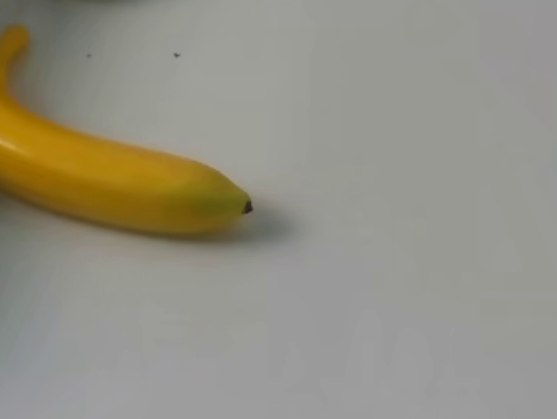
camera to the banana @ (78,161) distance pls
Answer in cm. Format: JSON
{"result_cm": 45.1}
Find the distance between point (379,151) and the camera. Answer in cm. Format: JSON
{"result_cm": 48.9}
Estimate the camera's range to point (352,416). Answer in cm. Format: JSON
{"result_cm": 40.7}
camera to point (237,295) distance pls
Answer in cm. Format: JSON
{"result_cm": 44.1}
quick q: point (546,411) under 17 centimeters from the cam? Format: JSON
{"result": false}
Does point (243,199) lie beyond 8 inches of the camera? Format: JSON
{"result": true}
